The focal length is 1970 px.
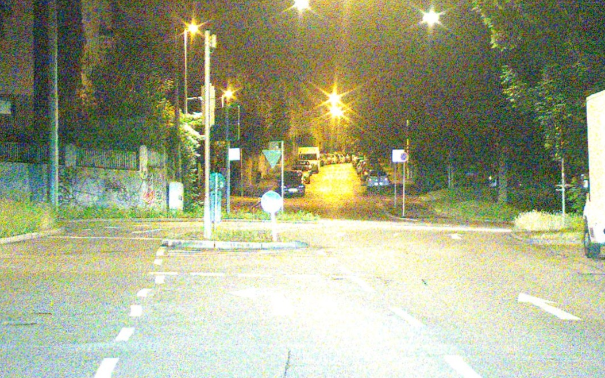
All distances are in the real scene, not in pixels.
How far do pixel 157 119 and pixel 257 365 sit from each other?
196ft

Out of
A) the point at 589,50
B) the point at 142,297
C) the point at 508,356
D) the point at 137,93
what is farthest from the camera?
the point at 137,93

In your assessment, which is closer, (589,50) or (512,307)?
(512,307)

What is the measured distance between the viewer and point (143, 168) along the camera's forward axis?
7260 centimetres

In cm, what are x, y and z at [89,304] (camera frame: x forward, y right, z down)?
(2259, -243, 131)

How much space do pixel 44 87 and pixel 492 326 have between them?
54.7 m

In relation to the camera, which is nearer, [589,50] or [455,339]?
[455,339]

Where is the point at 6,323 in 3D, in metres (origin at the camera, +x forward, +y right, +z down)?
(19.62, -2.94, 1.33)

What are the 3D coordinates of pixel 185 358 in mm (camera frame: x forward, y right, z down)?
(16345, -970, 1399)

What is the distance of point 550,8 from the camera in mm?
44913

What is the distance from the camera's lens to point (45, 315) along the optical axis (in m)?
20.9

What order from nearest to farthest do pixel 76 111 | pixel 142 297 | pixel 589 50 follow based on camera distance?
pixel 142 297 < pixel 589 50 < pixel 76 111

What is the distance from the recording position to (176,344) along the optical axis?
57.0 ft

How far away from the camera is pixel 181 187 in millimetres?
75991

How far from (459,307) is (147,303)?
12.2ft

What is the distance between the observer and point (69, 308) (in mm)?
21661

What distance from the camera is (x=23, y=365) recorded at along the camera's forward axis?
15.8 metres

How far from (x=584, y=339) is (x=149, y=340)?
413cm

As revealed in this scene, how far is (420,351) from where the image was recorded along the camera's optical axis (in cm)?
1732

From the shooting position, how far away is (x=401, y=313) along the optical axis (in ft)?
70.8

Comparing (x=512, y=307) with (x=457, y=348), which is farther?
(x=512, y=307)

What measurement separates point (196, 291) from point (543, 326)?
20.2 feet

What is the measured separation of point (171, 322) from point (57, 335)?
6.03ft
